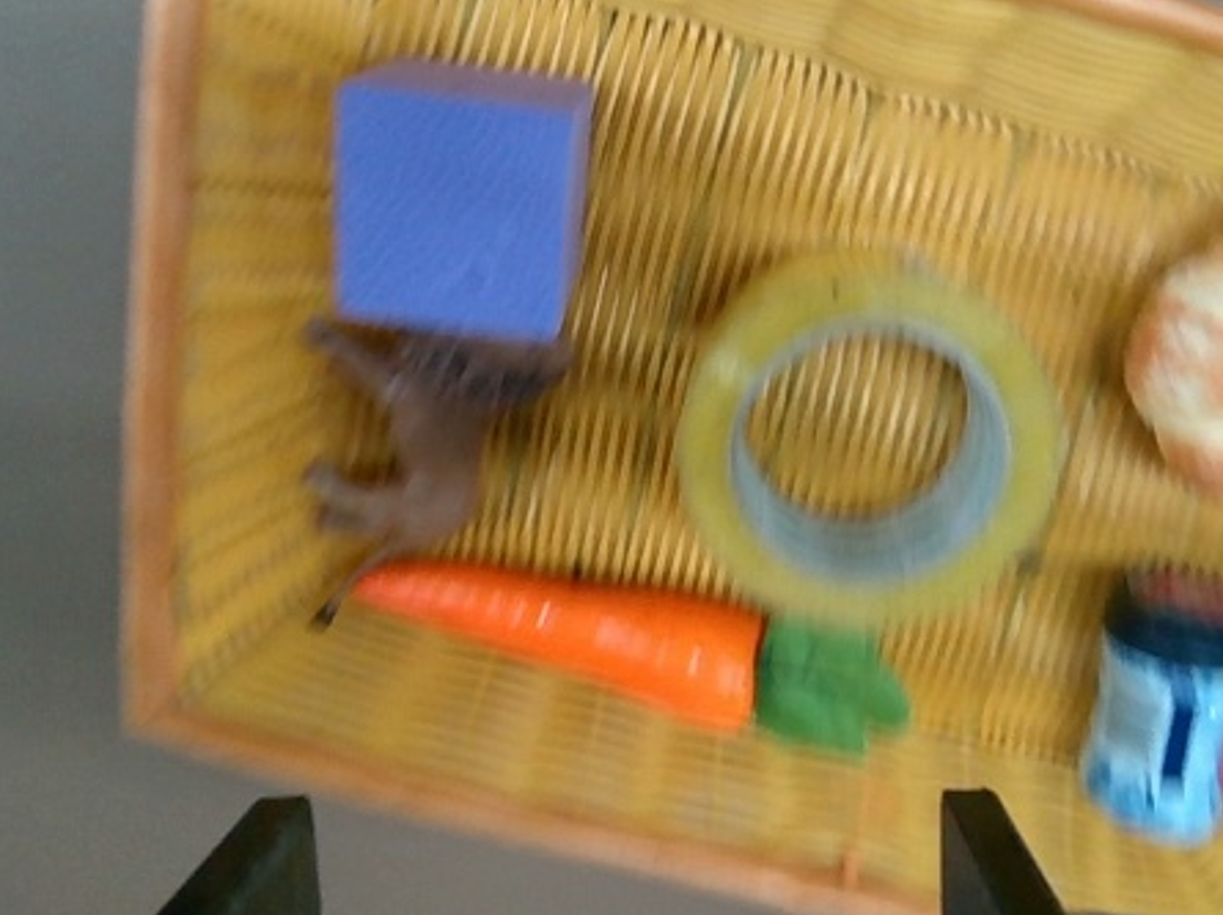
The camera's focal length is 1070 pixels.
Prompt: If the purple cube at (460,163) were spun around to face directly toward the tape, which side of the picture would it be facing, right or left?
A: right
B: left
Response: A

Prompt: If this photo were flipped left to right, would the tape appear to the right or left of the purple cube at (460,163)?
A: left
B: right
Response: A

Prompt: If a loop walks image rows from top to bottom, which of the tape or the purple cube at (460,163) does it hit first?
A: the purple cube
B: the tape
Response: A

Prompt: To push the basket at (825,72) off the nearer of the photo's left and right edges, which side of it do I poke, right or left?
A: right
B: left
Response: B

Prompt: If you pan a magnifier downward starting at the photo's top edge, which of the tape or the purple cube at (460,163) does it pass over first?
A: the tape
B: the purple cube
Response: B

